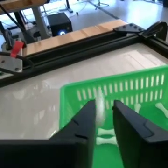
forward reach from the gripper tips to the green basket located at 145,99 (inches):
4
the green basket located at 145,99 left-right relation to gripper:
right
